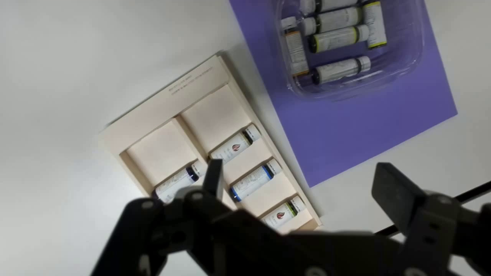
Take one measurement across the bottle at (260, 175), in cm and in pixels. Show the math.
Actual size ≈ 8.1 cm
Edges: (231, 196), (278, 164)
Apparent size = √((278 - 231)² + (196 - 164)²) = 57 px
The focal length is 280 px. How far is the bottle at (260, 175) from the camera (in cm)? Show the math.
Depth = focal length · actual size / apparent size = 280 · 8.1 / 57 = 39.8 cm
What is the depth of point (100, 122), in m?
0.382
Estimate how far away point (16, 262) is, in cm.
39.4
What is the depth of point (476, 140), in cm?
45.2
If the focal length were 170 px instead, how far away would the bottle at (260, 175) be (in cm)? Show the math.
Depth = focal length · actual size / apparent size = 170 · 8.1 / 57 = 24.2 cm
